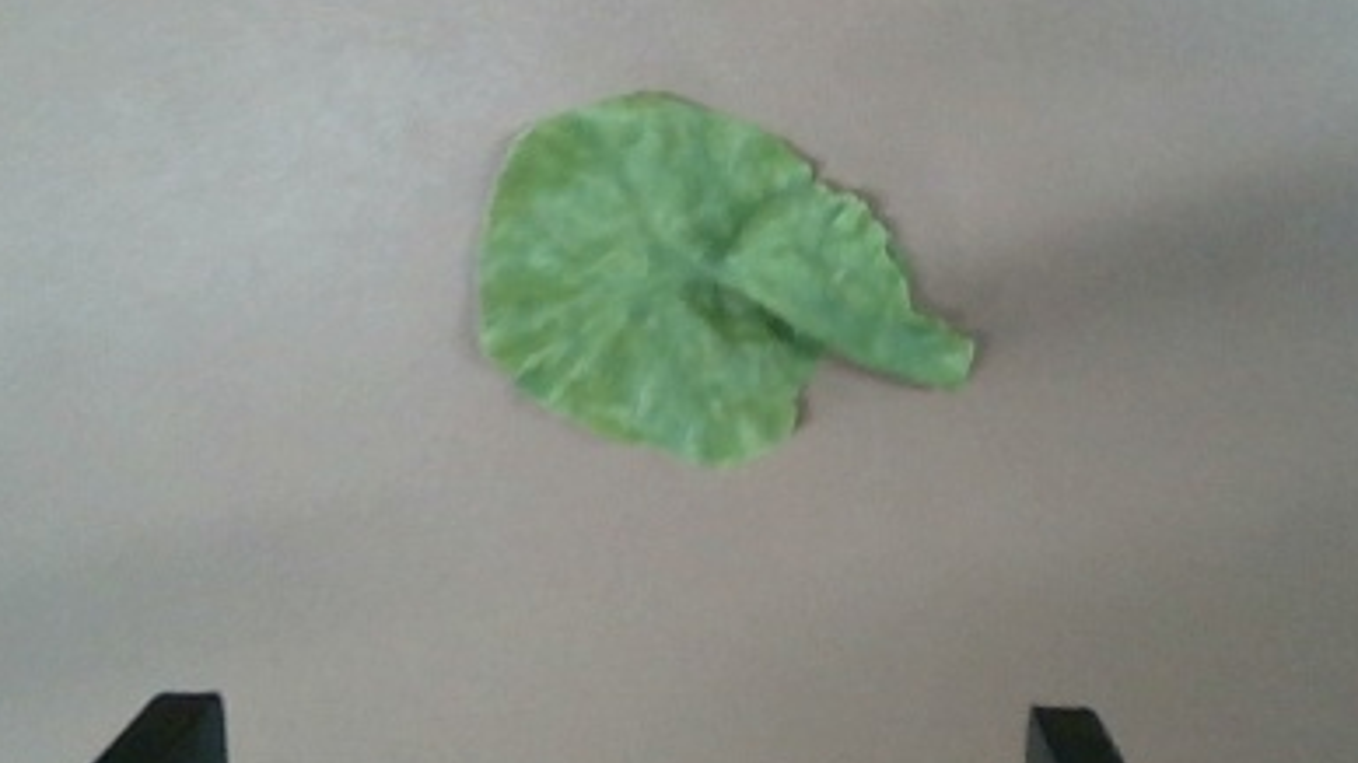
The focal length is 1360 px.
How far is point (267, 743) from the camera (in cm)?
41.7
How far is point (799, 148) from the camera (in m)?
0.40
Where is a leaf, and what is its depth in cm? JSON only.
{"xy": [670, 260], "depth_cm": 39.3}
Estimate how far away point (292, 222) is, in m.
0.40
